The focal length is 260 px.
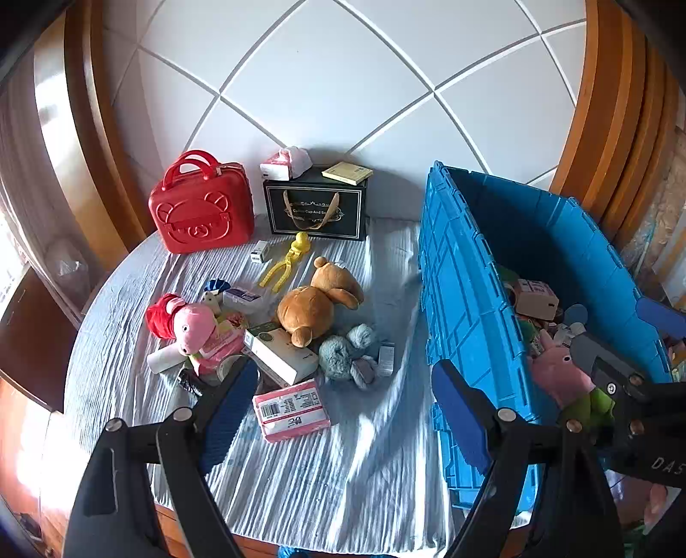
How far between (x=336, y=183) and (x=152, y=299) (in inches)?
23.87

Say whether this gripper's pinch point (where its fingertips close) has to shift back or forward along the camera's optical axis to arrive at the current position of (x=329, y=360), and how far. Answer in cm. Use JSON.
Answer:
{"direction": "forward", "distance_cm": 32.6}

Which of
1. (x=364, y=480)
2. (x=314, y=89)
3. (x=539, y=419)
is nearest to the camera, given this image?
(x=539, y=419)

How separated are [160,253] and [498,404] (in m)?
0.96

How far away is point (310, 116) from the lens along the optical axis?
61.2 cm

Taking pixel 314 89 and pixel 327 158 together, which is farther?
pixel 327 158

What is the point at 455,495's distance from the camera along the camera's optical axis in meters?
0.33

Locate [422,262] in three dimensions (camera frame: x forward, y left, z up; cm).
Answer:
(53.7, -17.1, 5.7)

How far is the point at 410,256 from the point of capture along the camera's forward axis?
720 millimetres

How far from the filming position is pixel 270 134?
65.4 cm

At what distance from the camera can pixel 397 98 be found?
55.1cm

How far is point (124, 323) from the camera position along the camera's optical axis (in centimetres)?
55.6

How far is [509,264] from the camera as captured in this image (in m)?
0.62

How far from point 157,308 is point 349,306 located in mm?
429

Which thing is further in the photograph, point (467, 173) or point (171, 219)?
point (171, 219)

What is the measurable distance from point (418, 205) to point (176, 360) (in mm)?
808

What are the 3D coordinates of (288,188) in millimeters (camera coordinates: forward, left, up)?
(655, 141, 269)

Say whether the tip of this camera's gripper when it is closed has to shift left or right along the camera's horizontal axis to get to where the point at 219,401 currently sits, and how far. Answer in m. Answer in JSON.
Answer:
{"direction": "left", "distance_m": 0.042}

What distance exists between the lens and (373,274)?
2.210 ft

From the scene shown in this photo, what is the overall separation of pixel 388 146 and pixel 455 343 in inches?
23.22

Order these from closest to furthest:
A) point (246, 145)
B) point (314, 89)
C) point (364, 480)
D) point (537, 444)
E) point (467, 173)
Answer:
point (537, 444) → point (364, 480) → point (467, 173) → point (314, 89) → point (246, 145)

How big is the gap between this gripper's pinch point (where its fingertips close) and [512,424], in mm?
87

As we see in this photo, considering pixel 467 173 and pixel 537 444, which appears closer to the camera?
pixel 537 444

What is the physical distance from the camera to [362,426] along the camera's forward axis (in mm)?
428

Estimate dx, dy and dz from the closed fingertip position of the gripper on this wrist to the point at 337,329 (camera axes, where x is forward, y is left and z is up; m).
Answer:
(0.405, 0.009, -0.046)

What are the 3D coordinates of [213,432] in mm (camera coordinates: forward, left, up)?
(68, 41, -45)

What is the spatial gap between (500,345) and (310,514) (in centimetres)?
39.7
